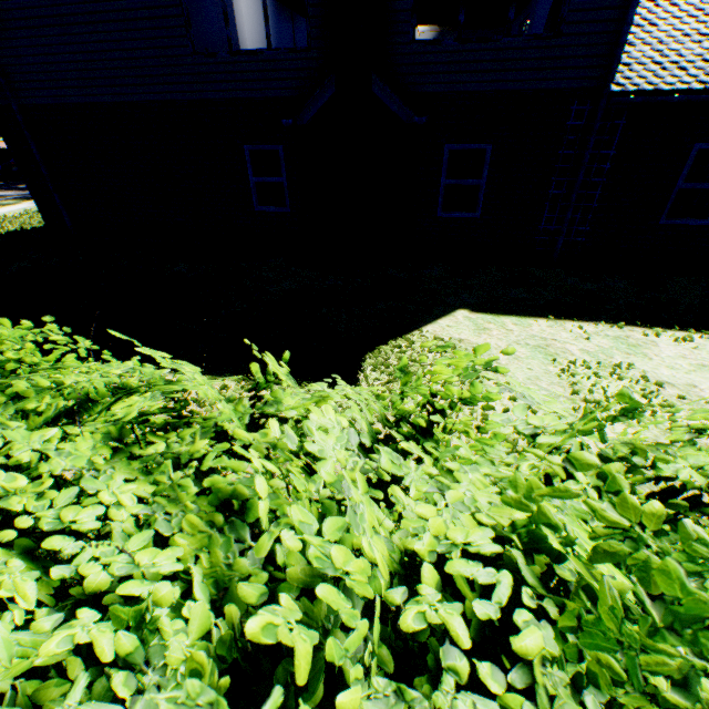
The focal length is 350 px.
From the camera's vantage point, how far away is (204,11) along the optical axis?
11.7m

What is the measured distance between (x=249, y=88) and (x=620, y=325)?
9.45m

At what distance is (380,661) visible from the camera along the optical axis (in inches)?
40.4

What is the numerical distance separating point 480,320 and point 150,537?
6.44m

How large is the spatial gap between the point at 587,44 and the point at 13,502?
10.2 m

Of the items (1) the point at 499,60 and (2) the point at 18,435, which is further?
(1) the point at 499,60

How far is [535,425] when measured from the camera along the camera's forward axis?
174cm

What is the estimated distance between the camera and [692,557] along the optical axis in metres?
1.00

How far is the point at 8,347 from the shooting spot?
2635 millimetres

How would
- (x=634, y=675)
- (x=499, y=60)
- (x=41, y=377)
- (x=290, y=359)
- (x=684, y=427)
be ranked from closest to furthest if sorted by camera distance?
(x=634, y=675) → (x=684, y=427) → (x=41, y=377) → (x=290, y=359) → (x=499, y=60)

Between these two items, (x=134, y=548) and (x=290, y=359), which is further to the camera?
(x=290, y=359)

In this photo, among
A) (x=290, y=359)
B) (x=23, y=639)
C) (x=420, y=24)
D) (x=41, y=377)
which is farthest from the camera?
(x=420, y=24)

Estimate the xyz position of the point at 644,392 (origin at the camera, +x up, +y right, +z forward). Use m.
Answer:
(-0.53, 4.05, 4.95)

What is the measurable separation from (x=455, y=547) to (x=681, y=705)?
1.94 feet

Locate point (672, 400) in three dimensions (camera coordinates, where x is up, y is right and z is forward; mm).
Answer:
(-638, 4418, 4918)

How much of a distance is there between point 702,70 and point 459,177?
4615 mm

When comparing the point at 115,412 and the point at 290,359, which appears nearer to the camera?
the point at 115,412

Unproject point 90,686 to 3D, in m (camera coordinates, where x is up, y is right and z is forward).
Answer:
(-1.08, -0.86, 1.16)

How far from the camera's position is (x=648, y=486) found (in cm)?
382

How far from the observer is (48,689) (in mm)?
1057

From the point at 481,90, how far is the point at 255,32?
982cm

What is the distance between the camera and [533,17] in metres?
13.8

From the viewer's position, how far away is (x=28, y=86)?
9.33 meters
